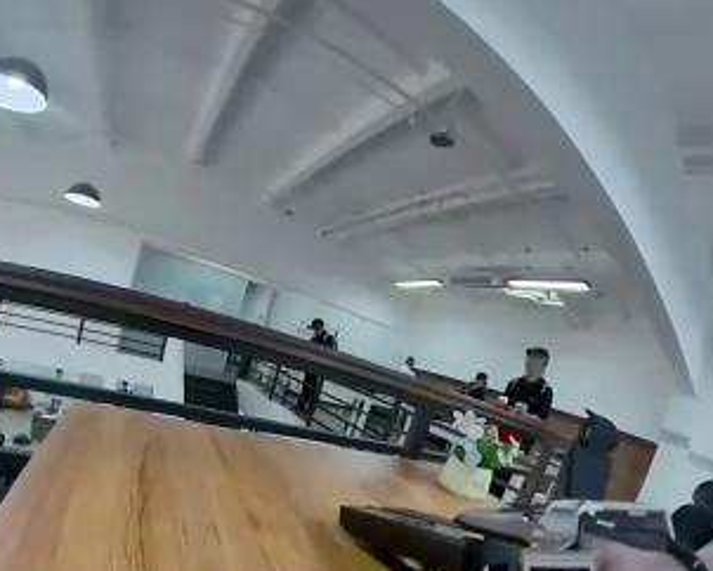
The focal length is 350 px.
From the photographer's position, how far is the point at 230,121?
452.3cm

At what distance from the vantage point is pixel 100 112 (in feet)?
13.392

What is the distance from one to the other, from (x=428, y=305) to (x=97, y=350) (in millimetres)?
5250

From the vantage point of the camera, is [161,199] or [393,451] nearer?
[393,451]

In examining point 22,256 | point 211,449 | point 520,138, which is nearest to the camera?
point 211,449

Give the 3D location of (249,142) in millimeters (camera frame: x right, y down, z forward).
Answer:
(-1363, -1995, 4913)

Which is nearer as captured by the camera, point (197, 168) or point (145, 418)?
point (145, 418)

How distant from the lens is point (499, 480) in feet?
7.031

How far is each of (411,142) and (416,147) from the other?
0.086m

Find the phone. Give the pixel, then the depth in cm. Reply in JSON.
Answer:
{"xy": [419, 532], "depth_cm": 29.2}

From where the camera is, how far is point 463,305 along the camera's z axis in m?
5.863

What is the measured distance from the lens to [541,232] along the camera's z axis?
14.546ft

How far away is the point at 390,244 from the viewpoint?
6211 millimetres

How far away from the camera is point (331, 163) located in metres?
4.807

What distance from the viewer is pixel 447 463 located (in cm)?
77.8

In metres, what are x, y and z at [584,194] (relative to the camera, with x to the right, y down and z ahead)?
(2.247, -1.020, 3.583)

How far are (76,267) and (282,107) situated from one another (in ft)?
11.424

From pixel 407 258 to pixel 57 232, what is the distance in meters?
5.415
